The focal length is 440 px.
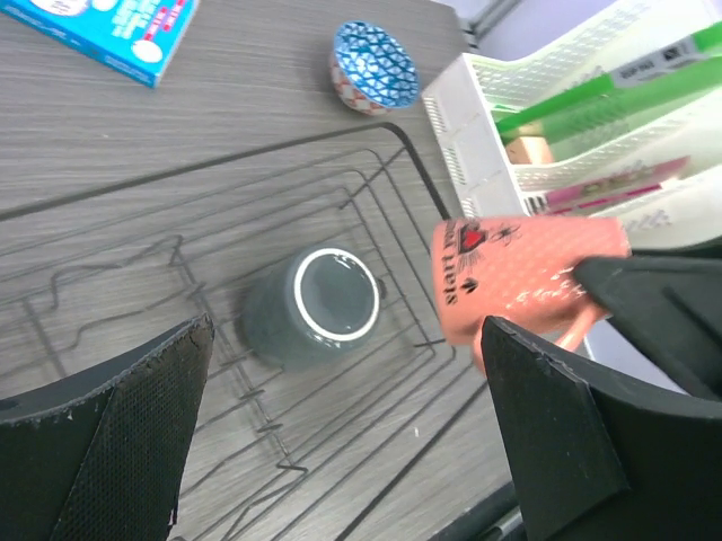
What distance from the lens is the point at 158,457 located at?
0.107 m

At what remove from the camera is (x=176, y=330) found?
0.129 m

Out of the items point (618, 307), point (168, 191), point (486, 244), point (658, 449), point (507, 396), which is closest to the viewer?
point (658, 449)

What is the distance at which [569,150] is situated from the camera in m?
0.637

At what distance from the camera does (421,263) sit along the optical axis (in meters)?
0.533

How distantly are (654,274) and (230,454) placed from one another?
0.321 meters

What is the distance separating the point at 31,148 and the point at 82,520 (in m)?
0.369

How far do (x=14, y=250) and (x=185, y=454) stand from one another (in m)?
0.289

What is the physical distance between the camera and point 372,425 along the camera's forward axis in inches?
17.05

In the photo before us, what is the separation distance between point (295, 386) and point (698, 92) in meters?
0.572

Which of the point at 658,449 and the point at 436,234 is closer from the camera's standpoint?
the point at 658,449

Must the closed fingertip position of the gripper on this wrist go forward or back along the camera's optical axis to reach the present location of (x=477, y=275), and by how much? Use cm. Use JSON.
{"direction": "forward", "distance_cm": 6.3}

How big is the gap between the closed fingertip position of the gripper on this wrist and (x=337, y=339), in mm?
168

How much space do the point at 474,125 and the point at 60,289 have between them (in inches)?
18.97

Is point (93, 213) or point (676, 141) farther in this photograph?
point (676, 141)

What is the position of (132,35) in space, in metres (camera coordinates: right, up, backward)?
(-0.207, 0.215, -0.395)

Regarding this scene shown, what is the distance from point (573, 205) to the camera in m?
0.601

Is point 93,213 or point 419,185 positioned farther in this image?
point 419,185

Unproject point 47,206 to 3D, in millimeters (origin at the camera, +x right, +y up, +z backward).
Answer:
(-243, 51, -339)

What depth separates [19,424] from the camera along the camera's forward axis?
0.208ft

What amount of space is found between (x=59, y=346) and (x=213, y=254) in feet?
0.452

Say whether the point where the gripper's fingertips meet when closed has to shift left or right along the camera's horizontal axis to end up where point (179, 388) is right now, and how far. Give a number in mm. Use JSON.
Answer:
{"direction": "left", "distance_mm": 46}

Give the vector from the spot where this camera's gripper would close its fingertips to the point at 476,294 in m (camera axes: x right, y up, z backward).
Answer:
(0.058, 0.008, -0.063)

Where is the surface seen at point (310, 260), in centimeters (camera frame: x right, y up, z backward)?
(-3.7, 0.9, -32.2)

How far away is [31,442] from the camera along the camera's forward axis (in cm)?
6.4

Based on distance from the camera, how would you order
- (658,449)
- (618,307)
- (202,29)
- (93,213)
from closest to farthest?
(658,449), (618,307), (93,213), (202,29)

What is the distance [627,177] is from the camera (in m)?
0.565
